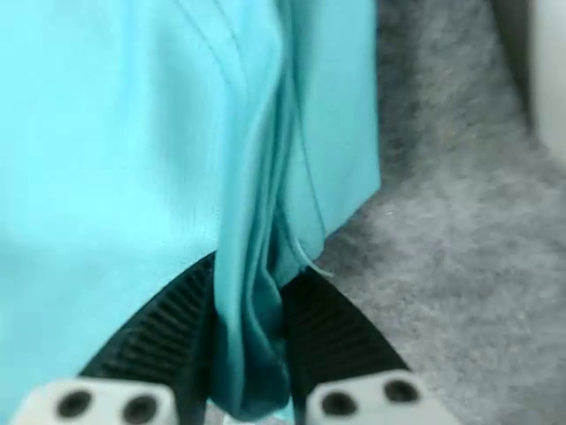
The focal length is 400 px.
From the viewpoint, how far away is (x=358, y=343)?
0.091 metres

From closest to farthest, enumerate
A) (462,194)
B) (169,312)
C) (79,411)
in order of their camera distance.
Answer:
(79,411), (169,312), (462,194)

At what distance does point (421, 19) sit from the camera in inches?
4.08

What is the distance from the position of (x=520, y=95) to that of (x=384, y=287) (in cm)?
7.4

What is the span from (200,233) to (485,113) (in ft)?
0.300

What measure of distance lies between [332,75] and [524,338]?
12.2 cm

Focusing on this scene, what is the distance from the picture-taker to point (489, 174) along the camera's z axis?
122 millimetres

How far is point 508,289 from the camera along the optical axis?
0.463 ft

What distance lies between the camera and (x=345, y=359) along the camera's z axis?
0.282 ft

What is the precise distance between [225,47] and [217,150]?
0.028 meters

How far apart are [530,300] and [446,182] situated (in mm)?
58

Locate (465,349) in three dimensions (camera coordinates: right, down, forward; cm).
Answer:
(7.2, 5.4, 15.5)

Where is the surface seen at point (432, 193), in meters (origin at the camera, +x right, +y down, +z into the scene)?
(0.048, -0.004, 0.126)

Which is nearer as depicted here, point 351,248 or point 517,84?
point 517,84

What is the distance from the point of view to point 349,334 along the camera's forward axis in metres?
0.094

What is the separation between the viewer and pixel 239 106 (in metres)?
0.110

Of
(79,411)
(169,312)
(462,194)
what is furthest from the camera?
(462,194)

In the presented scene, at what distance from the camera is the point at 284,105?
10.8 cm

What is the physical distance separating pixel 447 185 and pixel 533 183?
0.025 meters

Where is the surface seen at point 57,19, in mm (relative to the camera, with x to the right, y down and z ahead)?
(-56, -48, 103)

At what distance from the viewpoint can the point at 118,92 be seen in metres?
0.112

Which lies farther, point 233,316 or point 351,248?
point 351,248
